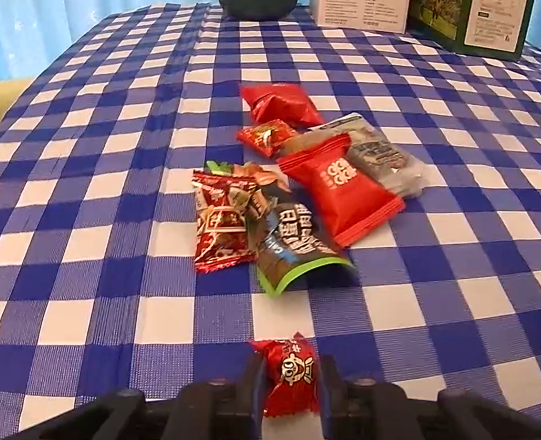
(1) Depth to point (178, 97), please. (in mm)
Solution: 364 mm.
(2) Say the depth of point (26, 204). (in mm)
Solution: 256 mm.
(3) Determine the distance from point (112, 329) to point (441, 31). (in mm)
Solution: 567 mm.
